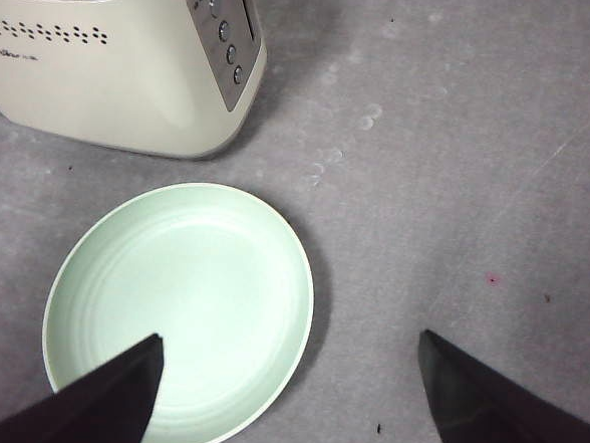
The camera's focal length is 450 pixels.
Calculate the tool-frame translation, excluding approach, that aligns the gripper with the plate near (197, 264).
7.6 centimetres to the left and 7.9 centimetres down

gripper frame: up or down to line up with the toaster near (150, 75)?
up

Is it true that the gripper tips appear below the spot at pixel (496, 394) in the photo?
no

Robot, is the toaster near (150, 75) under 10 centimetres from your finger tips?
no

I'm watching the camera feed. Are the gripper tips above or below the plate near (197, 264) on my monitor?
below

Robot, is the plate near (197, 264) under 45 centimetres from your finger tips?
yes

